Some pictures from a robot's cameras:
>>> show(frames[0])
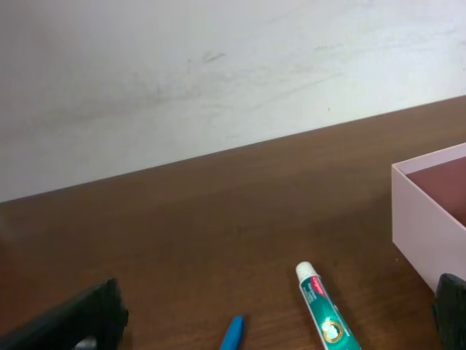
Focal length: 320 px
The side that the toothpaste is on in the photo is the right.
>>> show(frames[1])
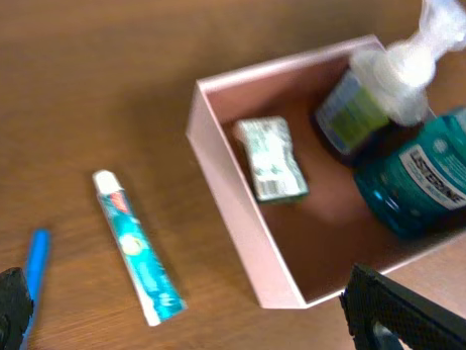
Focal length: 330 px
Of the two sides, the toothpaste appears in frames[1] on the left.
